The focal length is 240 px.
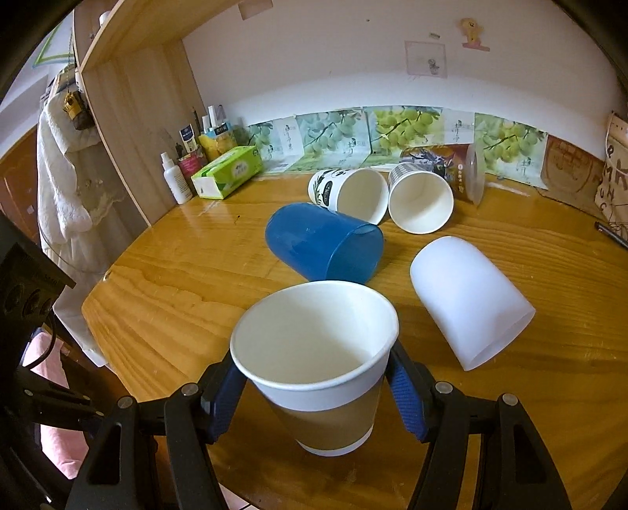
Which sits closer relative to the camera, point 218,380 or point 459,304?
point 218,380

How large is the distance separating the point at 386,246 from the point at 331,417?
18.7 centimetres

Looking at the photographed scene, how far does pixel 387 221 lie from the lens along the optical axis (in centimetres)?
26.3

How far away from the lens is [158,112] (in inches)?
14.29

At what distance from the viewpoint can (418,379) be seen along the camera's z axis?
0.08 m

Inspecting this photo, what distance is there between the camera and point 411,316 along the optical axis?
0.18m

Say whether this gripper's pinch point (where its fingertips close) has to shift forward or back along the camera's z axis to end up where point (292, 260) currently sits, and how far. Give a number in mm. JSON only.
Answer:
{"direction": "forward", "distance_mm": 74}

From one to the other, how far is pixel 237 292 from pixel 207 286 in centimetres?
4.5

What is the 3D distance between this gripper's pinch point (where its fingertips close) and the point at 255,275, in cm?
13.8

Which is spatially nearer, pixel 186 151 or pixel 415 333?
pixel 415 333

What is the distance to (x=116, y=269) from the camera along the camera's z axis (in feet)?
1.12

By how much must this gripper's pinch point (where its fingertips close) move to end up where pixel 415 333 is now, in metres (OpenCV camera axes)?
(0.073, 0.009, 0.040)

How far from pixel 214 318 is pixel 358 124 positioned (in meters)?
0.40

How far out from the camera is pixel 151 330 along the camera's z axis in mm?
220

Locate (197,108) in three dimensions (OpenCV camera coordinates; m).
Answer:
(-0.297, -0.412, 0.447)

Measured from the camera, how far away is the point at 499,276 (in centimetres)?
12.9

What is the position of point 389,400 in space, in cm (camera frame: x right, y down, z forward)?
(4.8, 8.4, 14.0)

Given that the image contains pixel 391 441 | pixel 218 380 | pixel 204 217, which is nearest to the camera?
pixel 218 380

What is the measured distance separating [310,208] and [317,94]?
12.57 inches

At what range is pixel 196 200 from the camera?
0.45 meters

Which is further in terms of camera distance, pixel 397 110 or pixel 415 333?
pixel 397 110

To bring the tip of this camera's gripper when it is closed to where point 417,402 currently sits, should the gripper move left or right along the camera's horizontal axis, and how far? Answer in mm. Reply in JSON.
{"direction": "right", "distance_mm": 32}

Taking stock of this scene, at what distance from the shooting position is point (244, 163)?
407 mm

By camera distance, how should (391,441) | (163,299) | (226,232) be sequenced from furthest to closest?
(226,232) > (163,299) > (391,441)

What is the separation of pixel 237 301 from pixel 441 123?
0.42 meters

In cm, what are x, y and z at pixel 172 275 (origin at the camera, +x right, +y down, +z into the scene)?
(-19.0, 0.2, 28.1)

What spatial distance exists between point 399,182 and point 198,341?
0.25m
